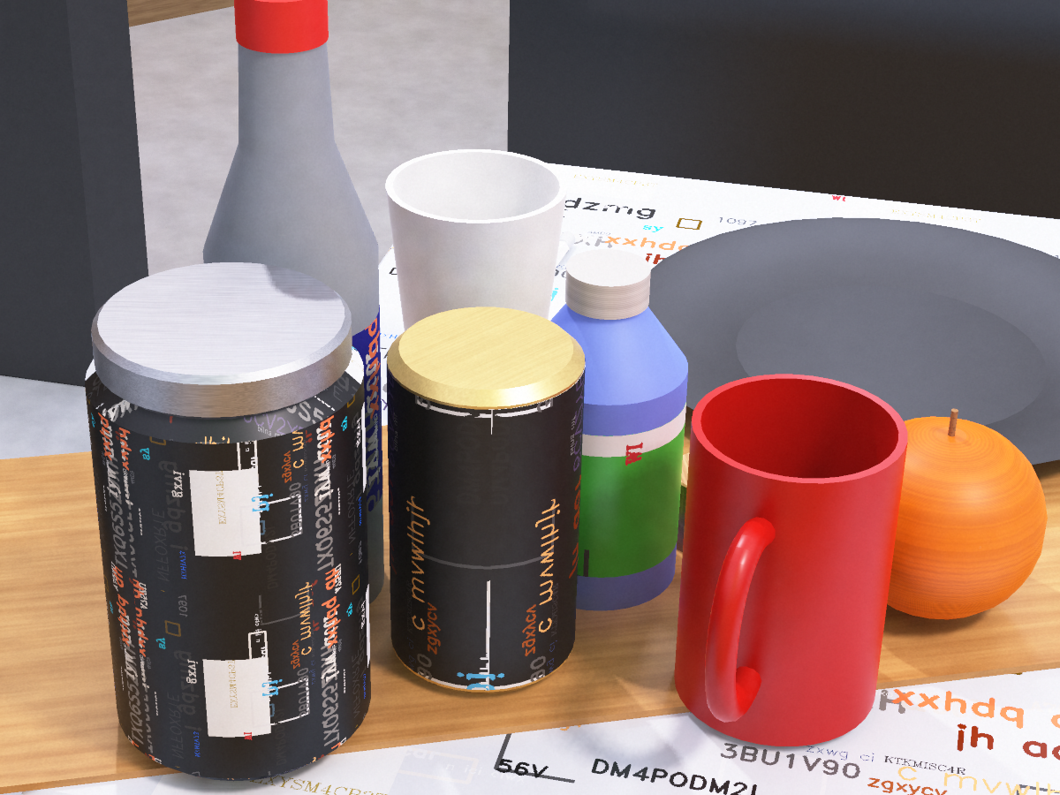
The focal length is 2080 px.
For a 3 cm opening, is the mug @ column 787, row 556 narrow enough? Write 1 for yes and 0 for no.

0

With the gripper opened to 4.1 cm, will the jar @ column 232, row 517 fit between the fingers? Write 1 for yes and 0 for no.

0

What length does the jar @ column 232, row 517 have?

16.7 cm

Before I go further, how long is the mug @ column 787, row 556?

12.6 cm

